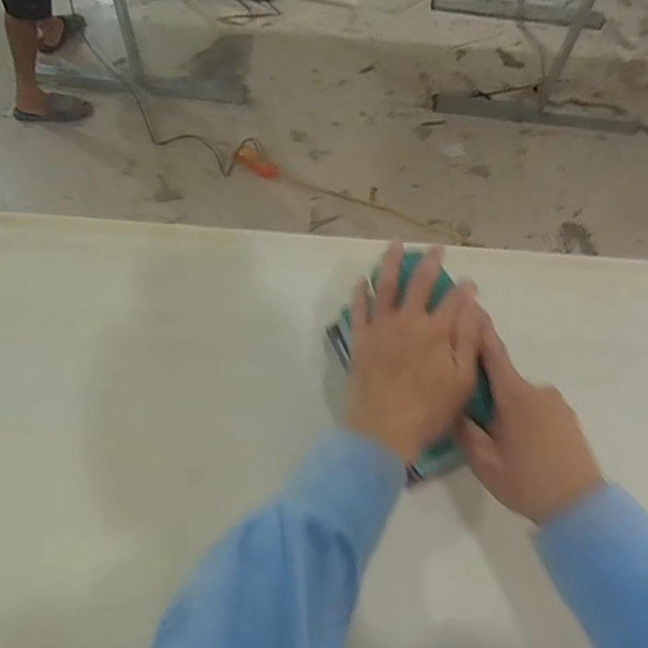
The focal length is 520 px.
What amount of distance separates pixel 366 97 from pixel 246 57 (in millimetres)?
500

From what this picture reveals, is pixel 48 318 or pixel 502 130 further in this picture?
pixel 502 130

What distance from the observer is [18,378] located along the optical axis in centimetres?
49.0

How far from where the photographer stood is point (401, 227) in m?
1.71

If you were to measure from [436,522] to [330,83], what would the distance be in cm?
202.3

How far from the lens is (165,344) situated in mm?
604

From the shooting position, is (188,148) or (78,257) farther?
(188,148)

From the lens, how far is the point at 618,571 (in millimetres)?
300

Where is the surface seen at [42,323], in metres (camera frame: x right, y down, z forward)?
(-0.285, 0.000, 0.530)

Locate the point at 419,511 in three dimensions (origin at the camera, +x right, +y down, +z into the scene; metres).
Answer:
(0.086, 0.168, 0.468)

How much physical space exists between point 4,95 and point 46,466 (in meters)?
1.88

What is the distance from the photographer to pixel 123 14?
1.67 meters

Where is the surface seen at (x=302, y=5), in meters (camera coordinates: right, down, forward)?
(-0.093, -1.365, 2.237)

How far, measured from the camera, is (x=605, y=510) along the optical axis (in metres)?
0.32

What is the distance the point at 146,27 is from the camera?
7.115 feet

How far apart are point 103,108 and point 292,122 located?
68.2 centimetres

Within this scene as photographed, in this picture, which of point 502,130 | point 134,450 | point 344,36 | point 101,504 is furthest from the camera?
point 344,36

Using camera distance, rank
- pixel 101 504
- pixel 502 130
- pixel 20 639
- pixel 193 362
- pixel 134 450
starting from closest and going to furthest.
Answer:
pixel 20 639 < pixel 101 504 < pixel 134 450 < pixel 193 362 < pixel 502 130

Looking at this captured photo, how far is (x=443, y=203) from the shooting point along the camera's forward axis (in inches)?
79.03

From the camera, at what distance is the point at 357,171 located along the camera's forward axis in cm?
199.7

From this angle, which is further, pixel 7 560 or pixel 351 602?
pixel 7 560

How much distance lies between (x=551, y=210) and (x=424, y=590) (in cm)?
168.6

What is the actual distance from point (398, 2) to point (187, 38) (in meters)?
1.02
